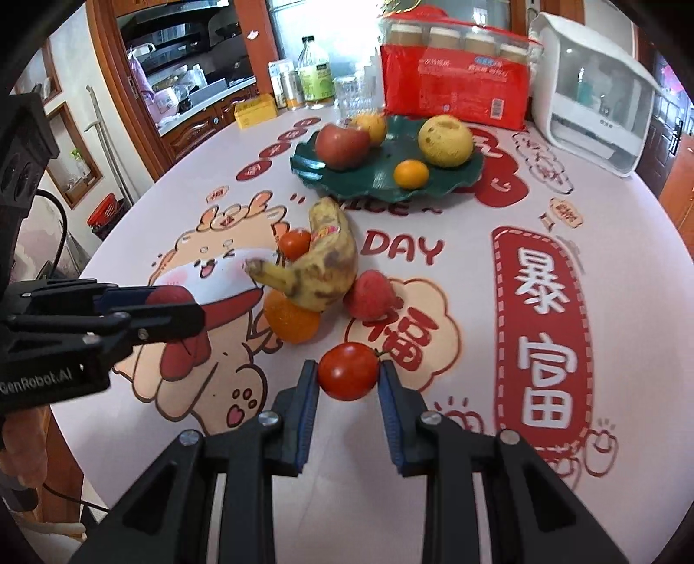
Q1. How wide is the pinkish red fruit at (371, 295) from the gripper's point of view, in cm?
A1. 3.3 cm

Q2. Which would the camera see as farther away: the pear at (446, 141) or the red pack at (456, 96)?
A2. the red pack

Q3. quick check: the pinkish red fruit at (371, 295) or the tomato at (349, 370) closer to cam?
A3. the tomato

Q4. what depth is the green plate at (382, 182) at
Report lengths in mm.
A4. 271 mm

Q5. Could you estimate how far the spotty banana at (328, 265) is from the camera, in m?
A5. 0.145 m

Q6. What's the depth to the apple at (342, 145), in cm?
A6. 26.1 cm

